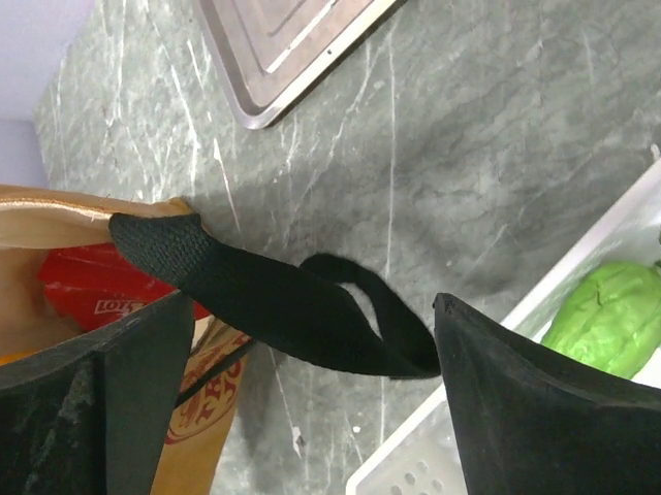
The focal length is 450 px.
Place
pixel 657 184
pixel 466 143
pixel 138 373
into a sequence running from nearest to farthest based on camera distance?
pixel 138 373 → pixel 657 184 → pixel 466 143

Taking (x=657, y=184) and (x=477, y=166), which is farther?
(x=477, y=166)

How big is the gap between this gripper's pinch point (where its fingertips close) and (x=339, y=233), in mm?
217

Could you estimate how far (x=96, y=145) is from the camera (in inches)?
25.40

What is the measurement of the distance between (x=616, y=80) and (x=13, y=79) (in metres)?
0.837

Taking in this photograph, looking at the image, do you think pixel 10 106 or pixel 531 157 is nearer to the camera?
pixel 531 157

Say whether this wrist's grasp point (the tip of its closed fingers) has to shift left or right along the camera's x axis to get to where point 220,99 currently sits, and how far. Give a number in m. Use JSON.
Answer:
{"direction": "left", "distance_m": 0.103}

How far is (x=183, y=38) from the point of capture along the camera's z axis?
0.472 meters

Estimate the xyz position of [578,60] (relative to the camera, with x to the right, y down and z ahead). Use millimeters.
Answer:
(133, -101, 238)

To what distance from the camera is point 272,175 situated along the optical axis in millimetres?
408

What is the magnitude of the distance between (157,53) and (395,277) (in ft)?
1.275

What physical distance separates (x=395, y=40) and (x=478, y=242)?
0.495ft

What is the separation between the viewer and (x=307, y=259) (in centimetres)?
39.2

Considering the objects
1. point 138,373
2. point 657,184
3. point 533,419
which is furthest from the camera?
point 657,184

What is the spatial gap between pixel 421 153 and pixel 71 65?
61.6cm

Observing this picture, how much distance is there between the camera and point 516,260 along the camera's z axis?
0.274m

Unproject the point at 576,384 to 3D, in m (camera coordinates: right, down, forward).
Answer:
(0.041, 0.023, 0.075)

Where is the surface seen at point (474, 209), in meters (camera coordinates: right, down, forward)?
(0.092, -0.024, 0.287)

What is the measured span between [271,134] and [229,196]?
0.282 feet

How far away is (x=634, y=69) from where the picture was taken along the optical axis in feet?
0.731

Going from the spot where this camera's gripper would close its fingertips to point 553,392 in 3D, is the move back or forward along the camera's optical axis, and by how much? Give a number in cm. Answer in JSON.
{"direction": "back", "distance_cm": 7.9}

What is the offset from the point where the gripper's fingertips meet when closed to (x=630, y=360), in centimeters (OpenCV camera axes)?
(14.3, 3.4, 5.4)

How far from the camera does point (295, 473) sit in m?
0.440

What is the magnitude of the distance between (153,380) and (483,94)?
24.8 centimetres

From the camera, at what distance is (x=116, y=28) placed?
564 millimetres

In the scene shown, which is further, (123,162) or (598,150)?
(123,162)

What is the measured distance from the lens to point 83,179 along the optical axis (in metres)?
0.695
